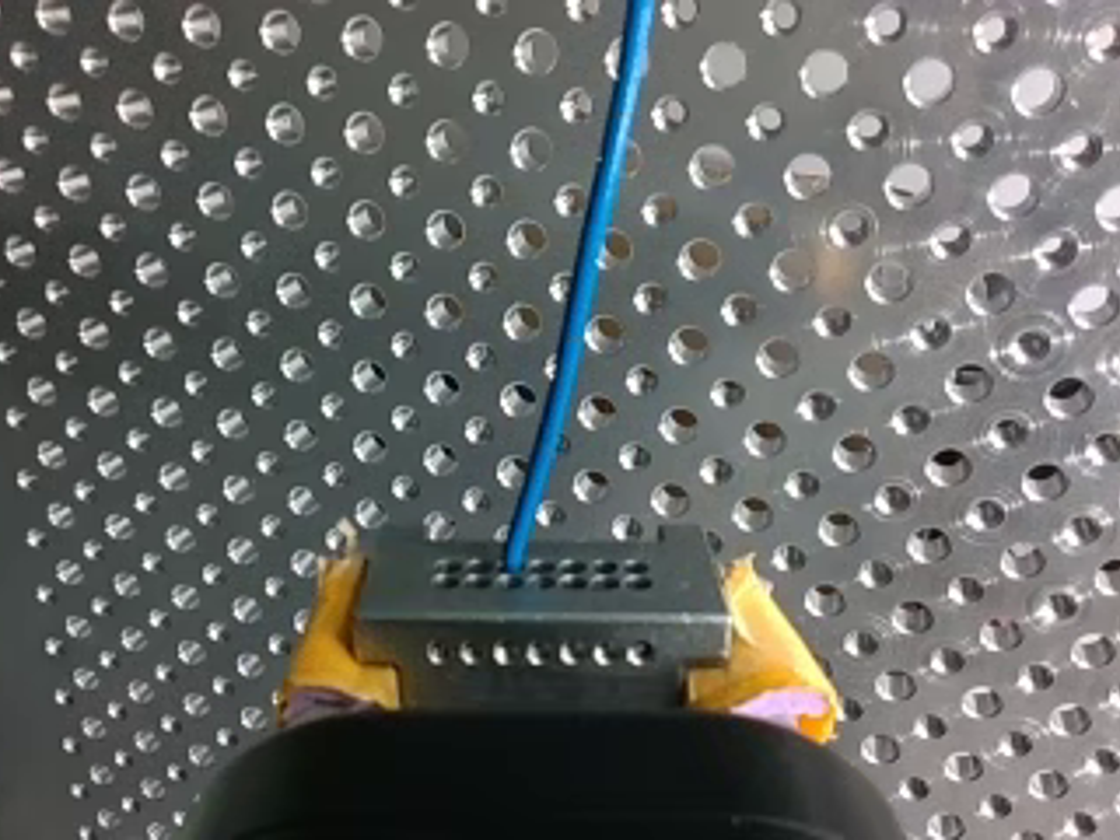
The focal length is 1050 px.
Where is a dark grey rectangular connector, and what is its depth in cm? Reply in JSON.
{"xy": [575, 635], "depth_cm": 11.6}
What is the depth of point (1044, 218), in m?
0.21
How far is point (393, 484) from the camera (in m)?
0.28
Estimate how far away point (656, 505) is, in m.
0.26
